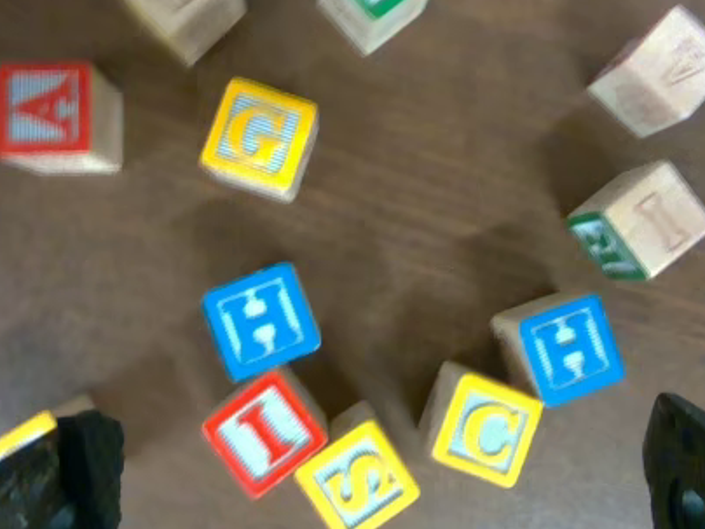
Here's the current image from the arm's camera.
Calculate the tool-frame translation, excluding approach, that aligns the gripper with the wooden cube @ <672, 65>. [cm]
=> Roughly 11.1 centimetres right and 4.0 centimetres up.
Robot, how far forward along the gripper's axis is the wooden cube @ <672, 65> from your fingertips (cm)?
=> Roughly 13.8 centimetres ahead of the tips.
